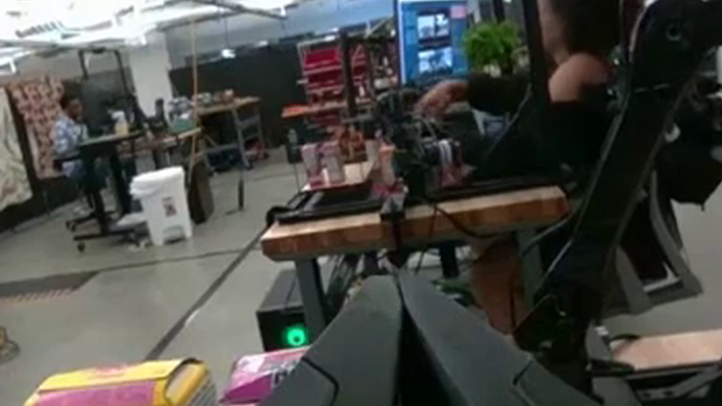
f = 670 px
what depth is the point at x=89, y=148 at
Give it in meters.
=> 5.313
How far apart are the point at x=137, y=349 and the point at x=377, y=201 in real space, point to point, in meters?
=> 1.890
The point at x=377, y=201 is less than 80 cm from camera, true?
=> No.
